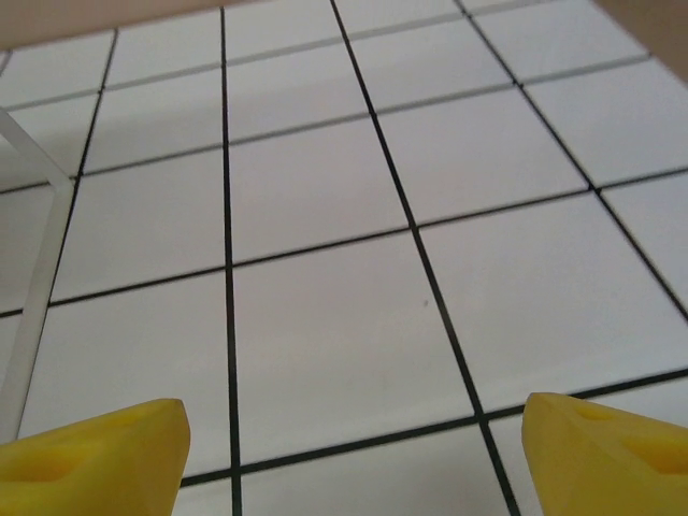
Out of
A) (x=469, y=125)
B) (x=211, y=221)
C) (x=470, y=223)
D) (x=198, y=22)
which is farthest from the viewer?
(x=198, y=22)

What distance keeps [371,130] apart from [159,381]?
19.0 centimetres

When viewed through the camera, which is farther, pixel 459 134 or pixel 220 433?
pixel 459 134

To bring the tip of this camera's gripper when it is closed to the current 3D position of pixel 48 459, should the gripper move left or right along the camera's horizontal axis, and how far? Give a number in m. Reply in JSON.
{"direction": "left", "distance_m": 0.051}

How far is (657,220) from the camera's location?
212 millimetres

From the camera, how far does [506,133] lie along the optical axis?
0.259 metres

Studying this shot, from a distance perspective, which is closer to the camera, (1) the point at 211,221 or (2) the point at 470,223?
(2) the point at 470,223

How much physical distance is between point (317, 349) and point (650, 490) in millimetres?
147

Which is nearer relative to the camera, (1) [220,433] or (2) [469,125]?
(1) [220,433]

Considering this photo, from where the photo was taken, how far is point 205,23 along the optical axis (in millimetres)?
381

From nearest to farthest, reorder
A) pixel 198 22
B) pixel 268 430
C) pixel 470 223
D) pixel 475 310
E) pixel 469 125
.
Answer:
pixel 268 430 < pixel 475 310 < pixel 470 223 < pixel 469 125 < pixel 198 22

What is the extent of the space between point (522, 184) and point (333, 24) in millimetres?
225

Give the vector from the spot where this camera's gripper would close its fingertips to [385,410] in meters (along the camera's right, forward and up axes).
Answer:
(0.015, 0.082, -0.026)

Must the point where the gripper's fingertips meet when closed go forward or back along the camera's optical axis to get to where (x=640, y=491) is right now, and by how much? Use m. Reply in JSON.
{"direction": "back", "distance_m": 0.036}

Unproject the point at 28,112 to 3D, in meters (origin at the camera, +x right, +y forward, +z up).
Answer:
(-0.248, 0.330, 0.118)

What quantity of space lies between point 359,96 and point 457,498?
24.9 centimetres

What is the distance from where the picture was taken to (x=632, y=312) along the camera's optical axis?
18.7 centimetres

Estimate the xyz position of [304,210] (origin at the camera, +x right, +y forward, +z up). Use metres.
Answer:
(-0.022, 0.241, 0.030)

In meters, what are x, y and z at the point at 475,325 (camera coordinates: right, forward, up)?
(0.060, 0.191, -0.028)

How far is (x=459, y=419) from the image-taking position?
16.9 centimetres

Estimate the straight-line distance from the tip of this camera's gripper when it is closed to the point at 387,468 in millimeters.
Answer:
84

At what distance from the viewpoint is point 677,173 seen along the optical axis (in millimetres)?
228

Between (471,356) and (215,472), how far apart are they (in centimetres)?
11.6

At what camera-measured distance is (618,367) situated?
0.571ft

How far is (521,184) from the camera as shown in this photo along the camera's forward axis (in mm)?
235

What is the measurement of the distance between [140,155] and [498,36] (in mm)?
276

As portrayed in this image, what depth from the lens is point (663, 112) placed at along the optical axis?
0.838 ft
